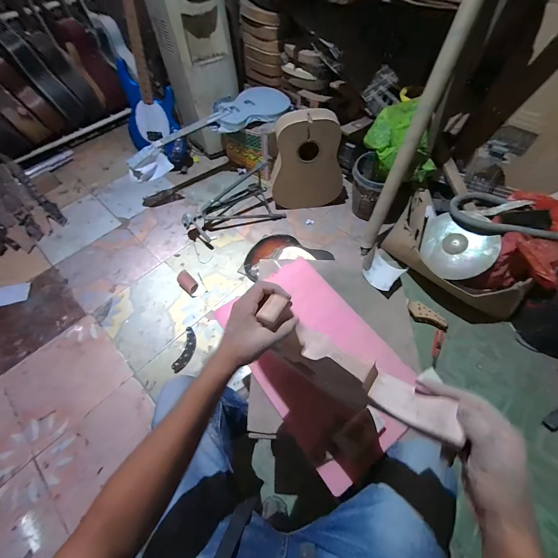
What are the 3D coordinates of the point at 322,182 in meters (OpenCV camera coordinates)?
(0.228, -0.503, 1.406)

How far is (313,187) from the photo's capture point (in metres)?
1.434

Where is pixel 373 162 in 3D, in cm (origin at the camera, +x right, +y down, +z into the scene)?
(50.2, -61.6, 143.2)

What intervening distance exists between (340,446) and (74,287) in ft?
4.636

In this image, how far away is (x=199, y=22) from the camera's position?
1.324 meters

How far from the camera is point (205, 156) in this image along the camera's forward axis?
1.777 m

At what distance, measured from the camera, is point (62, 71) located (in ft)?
5.679

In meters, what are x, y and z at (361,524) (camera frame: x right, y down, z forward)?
(0.141, 0.419, 0.461)

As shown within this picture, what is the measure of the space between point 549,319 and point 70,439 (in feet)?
6.066

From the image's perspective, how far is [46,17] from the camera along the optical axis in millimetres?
1530

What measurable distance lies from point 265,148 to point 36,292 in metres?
1.391

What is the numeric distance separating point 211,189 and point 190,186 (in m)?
0.125

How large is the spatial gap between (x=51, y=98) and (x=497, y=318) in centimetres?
287.5

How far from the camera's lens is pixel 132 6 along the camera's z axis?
122.8 centimetres

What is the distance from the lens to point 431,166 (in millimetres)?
1179

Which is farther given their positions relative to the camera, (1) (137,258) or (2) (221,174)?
(2) (221,174)

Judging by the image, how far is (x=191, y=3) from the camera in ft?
4.144

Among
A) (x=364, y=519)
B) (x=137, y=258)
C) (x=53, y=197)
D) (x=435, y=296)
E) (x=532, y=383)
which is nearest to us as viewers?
(x=364, y=519)

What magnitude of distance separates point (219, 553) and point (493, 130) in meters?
1.782

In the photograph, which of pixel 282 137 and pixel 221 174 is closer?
pixel 282 137

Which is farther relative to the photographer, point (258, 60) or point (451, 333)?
point (258, 60)

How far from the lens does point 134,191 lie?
1490 millimetres

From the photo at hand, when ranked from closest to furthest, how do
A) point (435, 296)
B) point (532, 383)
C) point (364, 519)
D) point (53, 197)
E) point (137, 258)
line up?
point (364, 519), point (532, 383), point (435, 296), point (137, 258), point (53, 197)
